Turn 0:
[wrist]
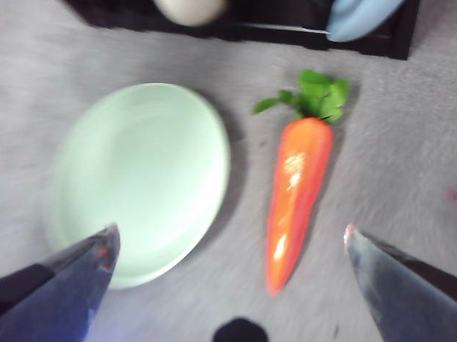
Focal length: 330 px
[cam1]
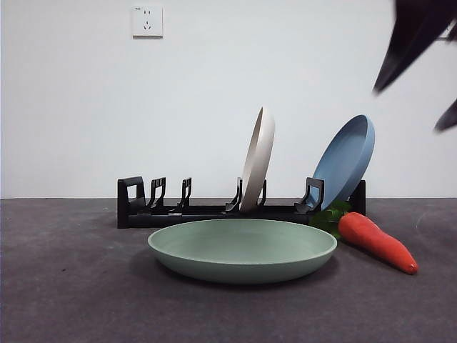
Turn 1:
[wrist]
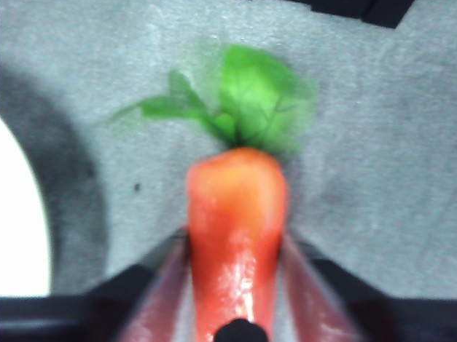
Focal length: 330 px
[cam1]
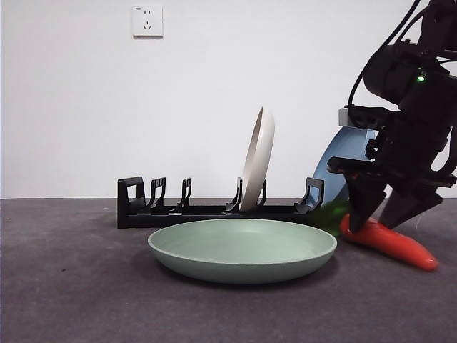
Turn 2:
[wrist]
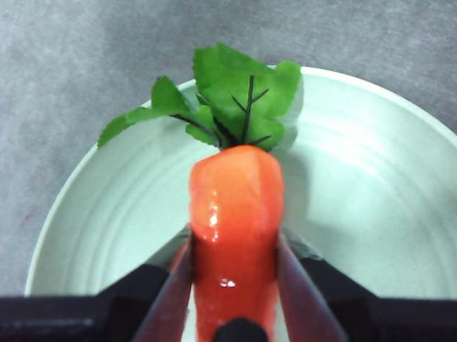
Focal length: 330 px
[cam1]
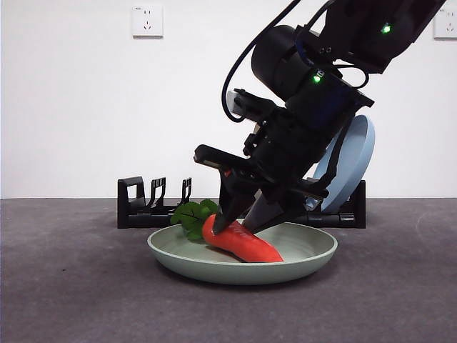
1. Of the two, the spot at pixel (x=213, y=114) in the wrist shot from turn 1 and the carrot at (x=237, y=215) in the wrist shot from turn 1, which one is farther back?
The spot at pixel (x=213, y=114) in the wrist shot from turn 1.
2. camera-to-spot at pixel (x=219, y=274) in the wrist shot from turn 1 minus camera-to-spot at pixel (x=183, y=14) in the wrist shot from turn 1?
About -2.0 inches.
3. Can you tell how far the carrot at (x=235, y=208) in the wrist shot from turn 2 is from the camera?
About 4.7 inches.
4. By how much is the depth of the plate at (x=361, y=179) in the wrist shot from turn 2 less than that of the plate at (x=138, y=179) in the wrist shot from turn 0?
7.9 inches.
